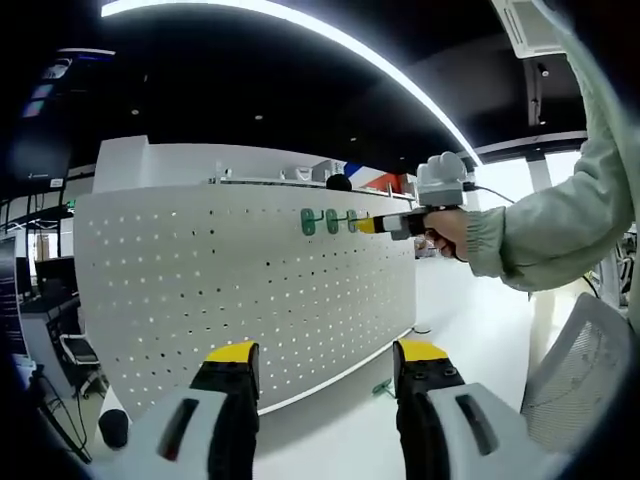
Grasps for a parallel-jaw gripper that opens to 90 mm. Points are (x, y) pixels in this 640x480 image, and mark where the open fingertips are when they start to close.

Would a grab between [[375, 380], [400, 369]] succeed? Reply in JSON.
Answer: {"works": false, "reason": "misses"}

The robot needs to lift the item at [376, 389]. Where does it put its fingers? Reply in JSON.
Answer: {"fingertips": [[368, 394], [396, 382]]}

